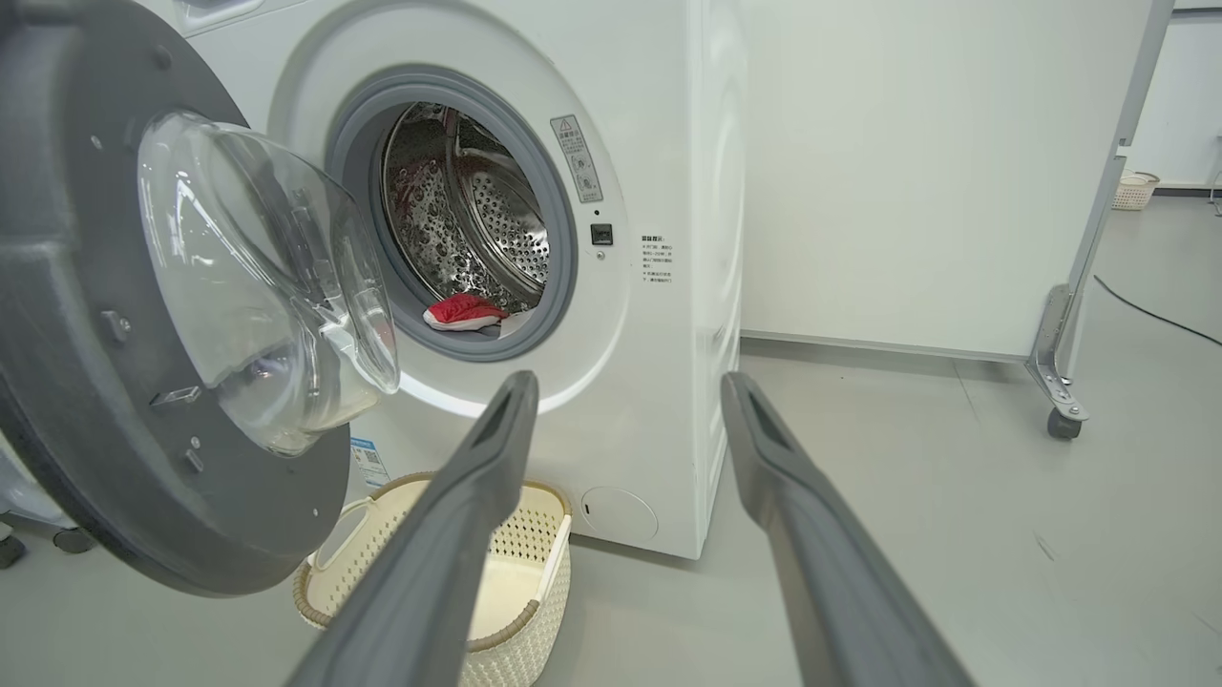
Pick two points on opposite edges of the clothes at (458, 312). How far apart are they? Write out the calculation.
Physical size ~ 10.3 cm
Opposite edges: (424, 312), (505, 312)
Size in the image = 505 - 424 = 81 px
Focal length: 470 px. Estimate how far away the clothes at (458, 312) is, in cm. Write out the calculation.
Depth = focal length * physical size / size in the image = 470 * 10.3 / 81 = 59.8 cm
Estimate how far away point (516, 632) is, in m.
0.437
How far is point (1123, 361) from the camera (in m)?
0.956
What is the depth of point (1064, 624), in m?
0.506
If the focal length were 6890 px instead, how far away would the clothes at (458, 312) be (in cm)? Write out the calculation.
Depth = focal length * physical size / size in the image = 6890 * 10.3 / 81 = 876.1 cm
